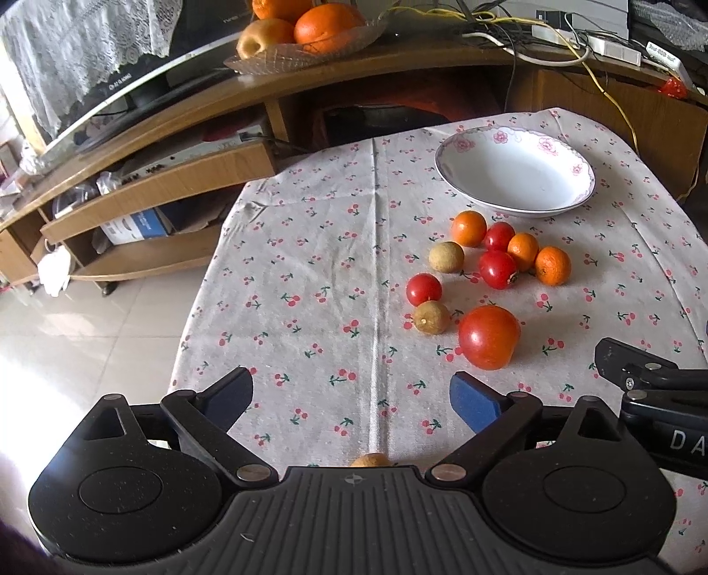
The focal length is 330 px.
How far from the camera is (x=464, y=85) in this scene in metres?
0.503

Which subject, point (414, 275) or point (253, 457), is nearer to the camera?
point (253, 457)

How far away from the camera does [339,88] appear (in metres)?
0.495

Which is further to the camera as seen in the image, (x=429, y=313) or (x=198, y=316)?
(x=198, y=316)

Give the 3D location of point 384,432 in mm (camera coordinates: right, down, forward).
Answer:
(21, 88, 205)

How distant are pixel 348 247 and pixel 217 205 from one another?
507mm

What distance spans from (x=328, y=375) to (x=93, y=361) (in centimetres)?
80.0

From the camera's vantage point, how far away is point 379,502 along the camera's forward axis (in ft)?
0.171

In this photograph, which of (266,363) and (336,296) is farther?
(336,296)

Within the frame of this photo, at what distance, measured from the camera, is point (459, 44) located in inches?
13.74

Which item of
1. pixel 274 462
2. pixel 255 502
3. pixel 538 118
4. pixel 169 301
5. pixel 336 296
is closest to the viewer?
pixel 255 502

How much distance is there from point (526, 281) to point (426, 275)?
90mm

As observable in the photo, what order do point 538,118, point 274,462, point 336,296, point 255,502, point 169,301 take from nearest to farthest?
1. point 255,502
2. point 274,462
3. point 336,296
4. point 538,118
5. point 169,301

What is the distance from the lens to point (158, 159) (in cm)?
47.6

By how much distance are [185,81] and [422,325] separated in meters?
0.802

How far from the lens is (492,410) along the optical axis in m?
0.100

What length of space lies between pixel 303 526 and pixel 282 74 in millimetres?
476

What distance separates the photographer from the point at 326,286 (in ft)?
0.962

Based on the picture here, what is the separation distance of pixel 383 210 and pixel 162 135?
1.146 feet

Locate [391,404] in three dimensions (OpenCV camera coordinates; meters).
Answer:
(0.027, 0.072, 0.217)

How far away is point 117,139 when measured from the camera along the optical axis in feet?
1.520

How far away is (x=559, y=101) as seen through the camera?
37.0 cm

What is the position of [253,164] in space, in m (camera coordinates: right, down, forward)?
(-0.143, -0.194, 0.435)
